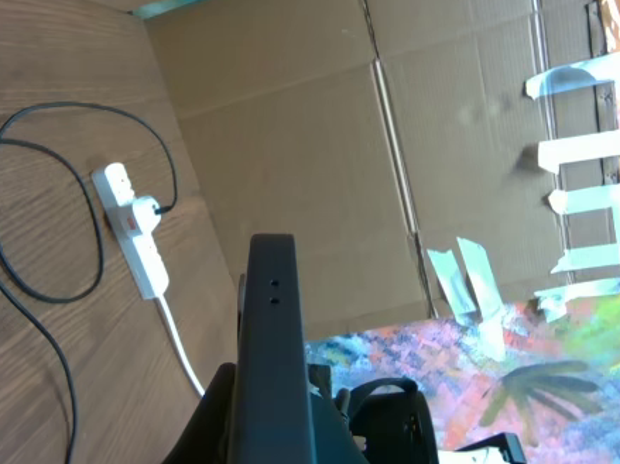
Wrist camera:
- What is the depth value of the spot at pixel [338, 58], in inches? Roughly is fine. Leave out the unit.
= 36
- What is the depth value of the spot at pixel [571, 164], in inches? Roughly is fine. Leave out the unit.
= 38
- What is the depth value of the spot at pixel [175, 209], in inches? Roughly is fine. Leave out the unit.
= 34
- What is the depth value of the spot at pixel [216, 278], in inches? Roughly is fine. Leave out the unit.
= 39
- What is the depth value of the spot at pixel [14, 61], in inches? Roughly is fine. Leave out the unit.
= 20
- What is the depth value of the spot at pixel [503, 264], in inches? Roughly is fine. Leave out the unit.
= 41
